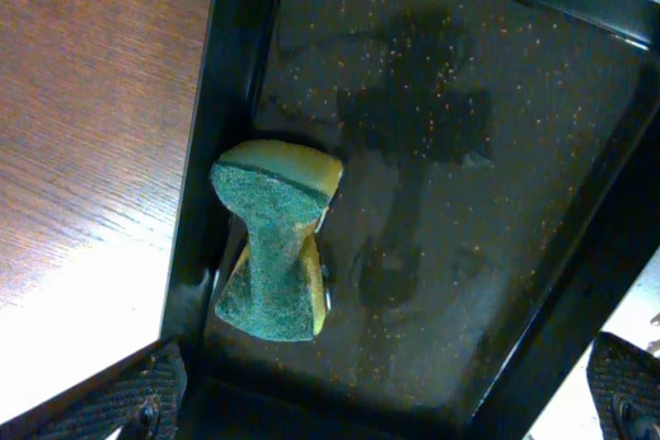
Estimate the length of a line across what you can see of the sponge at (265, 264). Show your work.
True size ≈ 9.6 cm
Edges: (258, 336), (279, 141)
Apparent size = √((279 − 258)² + (336 − 141)²) = 196 px
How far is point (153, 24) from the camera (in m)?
0.18
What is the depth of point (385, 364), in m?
0.25
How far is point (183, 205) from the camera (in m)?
0.17
